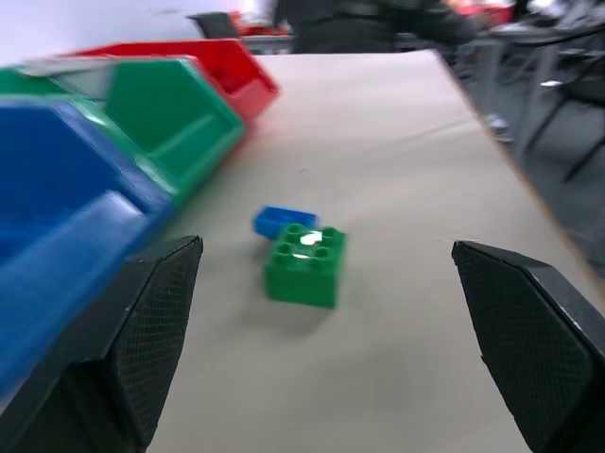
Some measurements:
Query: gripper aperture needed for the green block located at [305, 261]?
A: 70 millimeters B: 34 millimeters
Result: B
